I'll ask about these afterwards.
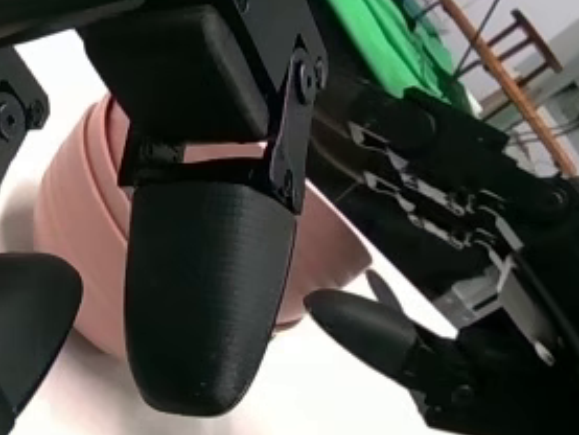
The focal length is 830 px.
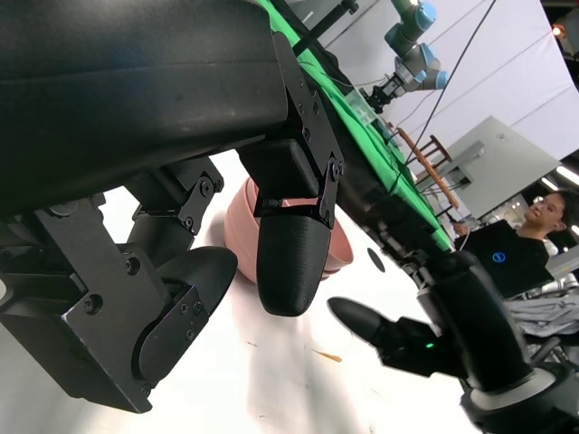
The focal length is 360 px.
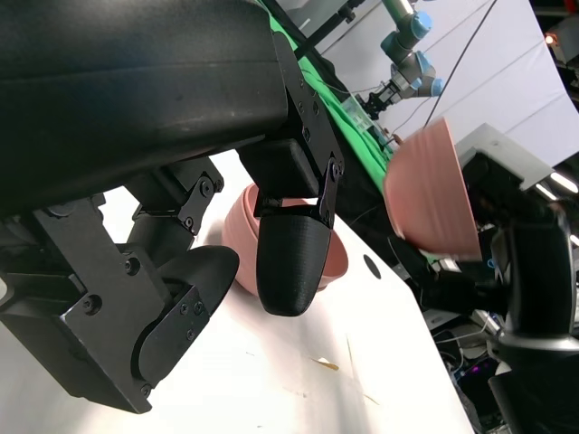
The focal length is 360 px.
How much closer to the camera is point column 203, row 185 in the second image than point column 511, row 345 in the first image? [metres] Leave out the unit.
0.135
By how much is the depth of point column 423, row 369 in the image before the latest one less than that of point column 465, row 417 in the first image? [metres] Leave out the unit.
0.038
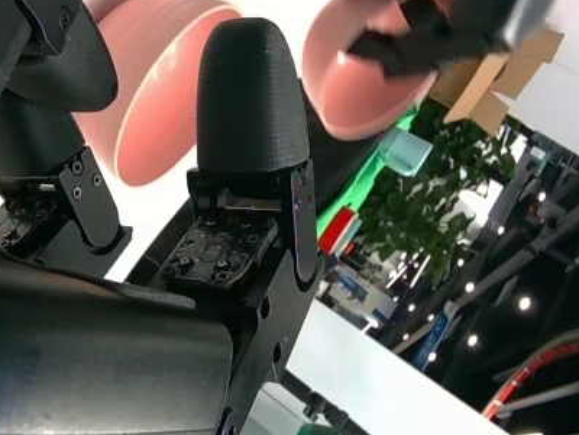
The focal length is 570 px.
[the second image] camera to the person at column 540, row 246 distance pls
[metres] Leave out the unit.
1.559
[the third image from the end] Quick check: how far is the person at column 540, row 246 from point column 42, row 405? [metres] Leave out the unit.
1.842
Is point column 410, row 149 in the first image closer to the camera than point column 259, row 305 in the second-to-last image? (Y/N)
Y
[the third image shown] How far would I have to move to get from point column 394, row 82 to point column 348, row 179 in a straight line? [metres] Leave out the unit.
0.584
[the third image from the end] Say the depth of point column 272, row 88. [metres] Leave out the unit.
0.089
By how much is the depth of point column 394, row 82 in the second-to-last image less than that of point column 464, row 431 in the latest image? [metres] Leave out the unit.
1.200
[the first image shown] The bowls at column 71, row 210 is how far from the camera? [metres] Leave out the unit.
0.292
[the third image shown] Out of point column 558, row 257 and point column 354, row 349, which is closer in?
point column 558, row 257
